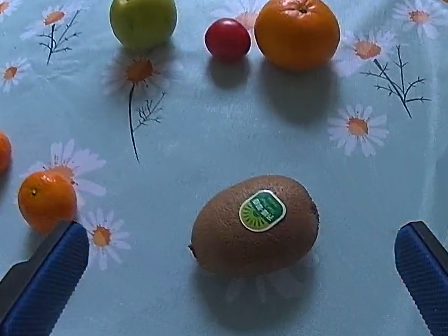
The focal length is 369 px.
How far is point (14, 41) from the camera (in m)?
0.307
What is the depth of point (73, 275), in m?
0.097
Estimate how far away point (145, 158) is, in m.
0.229
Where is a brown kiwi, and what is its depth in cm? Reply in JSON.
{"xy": [256, 225], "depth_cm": 16.5}
